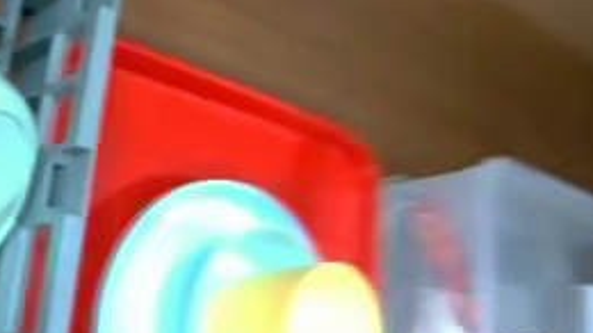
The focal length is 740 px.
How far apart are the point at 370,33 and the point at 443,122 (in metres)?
0.113

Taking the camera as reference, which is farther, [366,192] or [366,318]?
[366,192]

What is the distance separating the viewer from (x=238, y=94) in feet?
1.596

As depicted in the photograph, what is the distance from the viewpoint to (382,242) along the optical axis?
0.578m

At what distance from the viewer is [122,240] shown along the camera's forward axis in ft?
1.325

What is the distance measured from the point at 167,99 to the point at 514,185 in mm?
264

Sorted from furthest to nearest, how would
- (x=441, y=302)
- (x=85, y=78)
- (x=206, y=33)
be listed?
(x=441, y=302), (x=206, y=33), (x=85, y=78)

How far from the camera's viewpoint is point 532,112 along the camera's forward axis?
0.797 m

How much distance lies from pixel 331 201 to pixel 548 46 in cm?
40.7

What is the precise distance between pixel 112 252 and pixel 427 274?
0.812 ft

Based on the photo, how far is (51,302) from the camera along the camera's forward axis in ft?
0.938

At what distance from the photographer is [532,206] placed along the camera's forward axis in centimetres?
65.1

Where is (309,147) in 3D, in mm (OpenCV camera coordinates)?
(7, -14, 546)

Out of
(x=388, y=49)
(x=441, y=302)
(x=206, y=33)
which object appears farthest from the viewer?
(x=388, y=49)

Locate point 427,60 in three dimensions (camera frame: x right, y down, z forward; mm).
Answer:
(112, -94, 674)

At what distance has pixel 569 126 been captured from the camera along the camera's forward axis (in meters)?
0.850

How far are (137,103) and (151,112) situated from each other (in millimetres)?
11

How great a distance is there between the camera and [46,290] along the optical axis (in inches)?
11.44

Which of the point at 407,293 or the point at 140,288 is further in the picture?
the point at 407,293

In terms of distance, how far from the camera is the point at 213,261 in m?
0.435

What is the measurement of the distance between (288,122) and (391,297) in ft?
0.526

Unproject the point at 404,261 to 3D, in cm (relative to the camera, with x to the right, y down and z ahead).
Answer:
(7.8, 7.0, 57.7)

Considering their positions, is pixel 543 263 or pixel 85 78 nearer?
pixel 85 78
